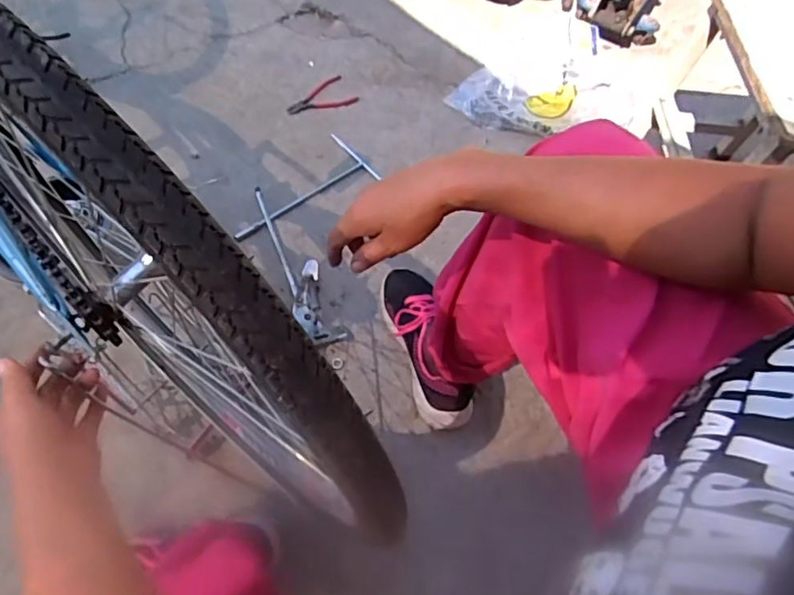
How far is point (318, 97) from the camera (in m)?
1.201
